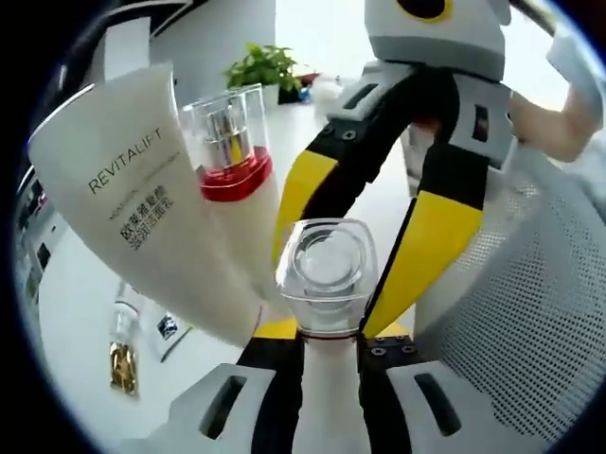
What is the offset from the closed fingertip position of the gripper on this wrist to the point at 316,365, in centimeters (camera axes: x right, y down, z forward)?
(-0.2, 5.3, 0.8)

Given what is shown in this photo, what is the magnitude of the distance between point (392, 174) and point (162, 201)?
33.9 cm

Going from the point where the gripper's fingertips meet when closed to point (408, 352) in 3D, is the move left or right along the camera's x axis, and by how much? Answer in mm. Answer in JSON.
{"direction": "right", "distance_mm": 39}

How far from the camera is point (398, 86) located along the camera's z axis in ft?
0.24

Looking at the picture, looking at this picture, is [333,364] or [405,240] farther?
[333,364]

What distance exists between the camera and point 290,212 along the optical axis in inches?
2.82

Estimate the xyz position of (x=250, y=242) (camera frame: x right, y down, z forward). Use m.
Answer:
(-0.037, 0.005, 0.099)

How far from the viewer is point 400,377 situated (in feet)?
0.17

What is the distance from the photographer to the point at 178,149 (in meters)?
0.05

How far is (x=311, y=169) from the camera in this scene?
7.1cm

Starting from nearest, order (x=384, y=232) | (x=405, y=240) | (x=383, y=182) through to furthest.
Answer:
(x=405, y=240) → (x=384, y=232) → (x=383, y=182)

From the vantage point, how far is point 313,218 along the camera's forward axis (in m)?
0.07

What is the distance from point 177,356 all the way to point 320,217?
7.37 inches

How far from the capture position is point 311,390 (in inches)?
4.61

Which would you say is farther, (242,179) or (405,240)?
(242,179)

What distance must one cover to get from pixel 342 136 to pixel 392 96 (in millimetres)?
35

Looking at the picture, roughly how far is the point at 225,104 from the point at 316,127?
1.718 feet

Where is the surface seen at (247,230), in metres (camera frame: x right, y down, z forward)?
(-0.037, -0.001, 0.094)

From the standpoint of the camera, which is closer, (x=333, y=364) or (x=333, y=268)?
(x=333, y=268)

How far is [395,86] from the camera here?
0.239ft

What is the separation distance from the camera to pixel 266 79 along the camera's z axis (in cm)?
64.6

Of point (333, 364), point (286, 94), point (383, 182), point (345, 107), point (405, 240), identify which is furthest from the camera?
point (286, 94)

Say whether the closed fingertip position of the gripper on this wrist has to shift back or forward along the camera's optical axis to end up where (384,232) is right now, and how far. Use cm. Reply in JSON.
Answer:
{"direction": "forward", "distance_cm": 10.5}

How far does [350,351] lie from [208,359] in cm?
12.3

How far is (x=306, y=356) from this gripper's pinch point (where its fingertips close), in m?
0.05

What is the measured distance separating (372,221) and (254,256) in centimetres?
17.0

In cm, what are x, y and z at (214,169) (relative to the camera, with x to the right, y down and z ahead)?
(-4.9, -2.8, 7.7)
